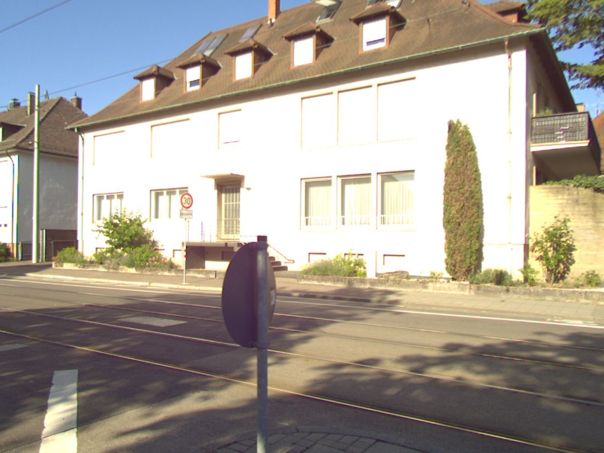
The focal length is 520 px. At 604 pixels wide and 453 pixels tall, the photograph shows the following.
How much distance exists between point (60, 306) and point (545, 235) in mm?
13847

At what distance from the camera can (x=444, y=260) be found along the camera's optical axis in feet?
55.3

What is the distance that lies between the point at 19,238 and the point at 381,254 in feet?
78.6

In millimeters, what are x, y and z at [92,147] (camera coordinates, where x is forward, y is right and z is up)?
(26918, -11374, 4203)

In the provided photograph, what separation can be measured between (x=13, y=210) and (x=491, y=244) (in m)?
27.8

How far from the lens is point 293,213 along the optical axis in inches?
805

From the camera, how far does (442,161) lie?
17691mm

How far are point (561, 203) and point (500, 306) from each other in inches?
217

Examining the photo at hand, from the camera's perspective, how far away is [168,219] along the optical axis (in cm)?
2406

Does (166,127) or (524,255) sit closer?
(524,255)

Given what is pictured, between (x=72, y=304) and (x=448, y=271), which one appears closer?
(x=72, y=304)

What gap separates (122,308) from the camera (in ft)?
33.8

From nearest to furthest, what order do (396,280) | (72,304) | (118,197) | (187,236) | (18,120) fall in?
(72,304) < (396,280) < (187,236) < (118,197) < (18,120)

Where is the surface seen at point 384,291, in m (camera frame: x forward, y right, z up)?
(15.88, 2.42, -1.88)

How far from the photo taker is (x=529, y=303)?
13563 millimetres

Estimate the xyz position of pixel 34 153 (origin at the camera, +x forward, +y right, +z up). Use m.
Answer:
(31.86, -17.38, 4.65)

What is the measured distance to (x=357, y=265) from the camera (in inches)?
725

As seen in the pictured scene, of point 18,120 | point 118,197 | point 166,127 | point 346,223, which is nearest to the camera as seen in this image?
point 346,223

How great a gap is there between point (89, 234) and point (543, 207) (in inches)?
840

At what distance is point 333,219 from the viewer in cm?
1958

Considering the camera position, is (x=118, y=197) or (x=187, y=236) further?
(x=118, y=197)

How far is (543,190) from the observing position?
56.2ft

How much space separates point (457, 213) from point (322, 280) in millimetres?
4681
